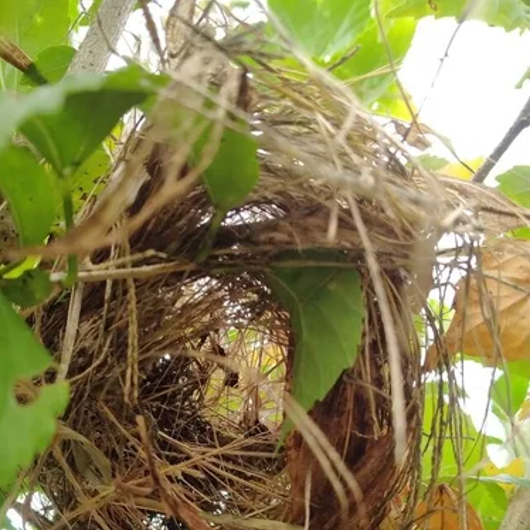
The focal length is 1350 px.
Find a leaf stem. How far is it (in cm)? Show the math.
Pixel: (68, 228)
Endpoints: (67, 182), (71, 286)
Apparent span = √((71 − 67)² + (286 − 182)²) = 104 px
Actual span ≈ 2.1 cm
Depth = focal length × actual span / apparent span = 1350 × 2.1 / 104 = 27.3 cm
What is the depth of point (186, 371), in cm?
39.1
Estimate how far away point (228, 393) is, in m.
0.41
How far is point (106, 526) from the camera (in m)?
0.34
